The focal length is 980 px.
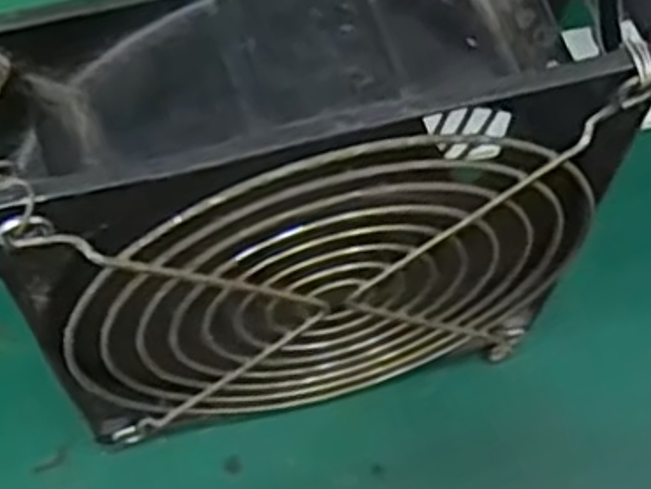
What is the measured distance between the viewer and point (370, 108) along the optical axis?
6.39 inches

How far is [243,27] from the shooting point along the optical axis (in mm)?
171

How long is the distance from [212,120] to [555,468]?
15.8cm

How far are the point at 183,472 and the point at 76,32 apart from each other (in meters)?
0.125

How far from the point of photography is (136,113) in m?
0.173

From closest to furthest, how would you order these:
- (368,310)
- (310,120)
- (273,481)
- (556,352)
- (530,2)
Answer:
(310,120)
(530,2)
(368,310)
(273,481)
(556,352)

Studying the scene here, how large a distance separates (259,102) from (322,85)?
11 mm

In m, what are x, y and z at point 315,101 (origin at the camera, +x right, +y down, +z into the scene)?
(-0.002, -0.023, 0.164)

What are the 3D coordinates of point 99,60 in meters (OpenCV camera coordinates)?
(-0.041, -0.033, 0.180)

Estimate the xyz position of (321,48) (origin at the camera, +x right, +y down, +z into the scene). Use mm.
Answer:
(-1, -33, 169)

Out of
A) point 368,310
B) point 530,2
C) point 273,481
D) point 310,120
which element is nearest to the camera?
point 310,120

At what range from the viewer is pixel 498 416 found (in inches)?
10.74

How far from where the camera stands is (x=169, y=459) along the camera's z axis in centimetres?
25.6

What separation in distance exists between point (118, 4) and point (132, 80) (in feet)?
0.042

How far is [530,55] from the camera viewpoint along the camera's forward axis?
18.9 cm

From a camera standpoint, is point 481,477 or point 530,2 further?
point 481,477

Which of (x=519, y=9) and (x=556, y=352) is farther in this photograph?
(x=556, y=352)

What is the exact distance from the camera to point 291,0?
0.573 feet

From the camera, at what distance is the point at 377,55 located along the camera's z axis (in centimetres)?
16.8

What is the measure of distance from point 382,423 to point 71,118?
12.4cm

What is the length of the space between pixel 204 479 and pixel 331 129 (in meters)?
0.127

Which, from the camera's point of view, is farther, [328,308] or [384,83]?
[328,308]

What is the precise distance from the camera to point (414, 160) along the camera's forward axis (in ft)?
0.555
